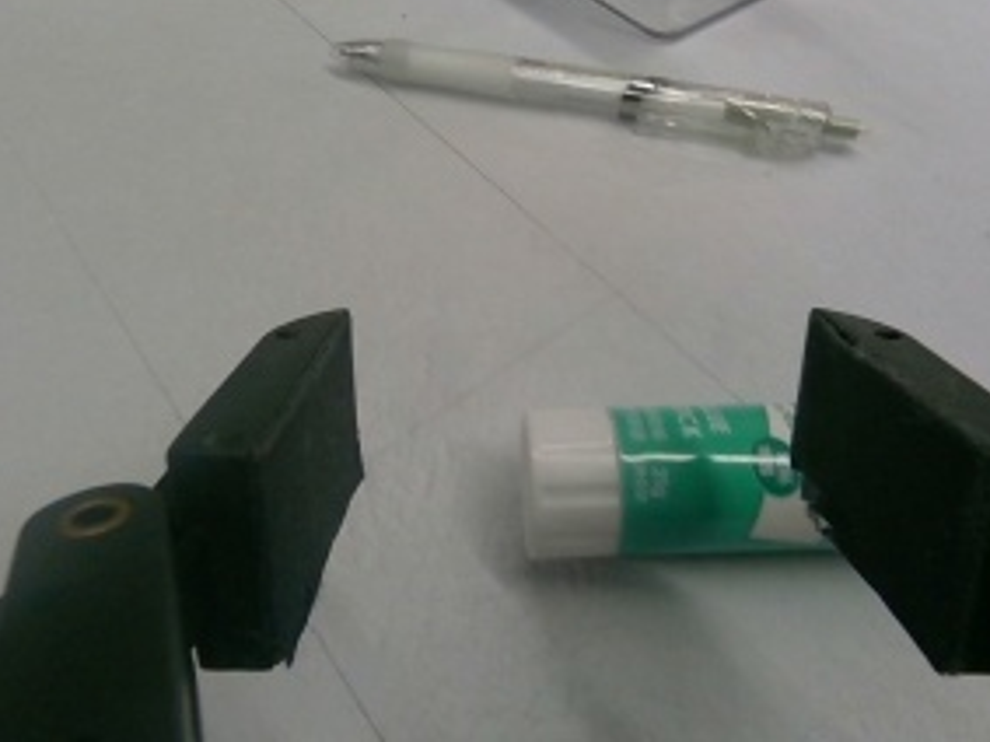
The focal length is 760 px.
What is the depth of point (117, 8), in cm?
24.1
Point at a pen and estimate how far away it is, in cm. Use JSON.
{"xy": [774, 124], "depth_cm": 20.5}
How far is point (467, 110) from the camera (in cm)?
21.5
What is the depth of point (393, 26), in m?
0.239
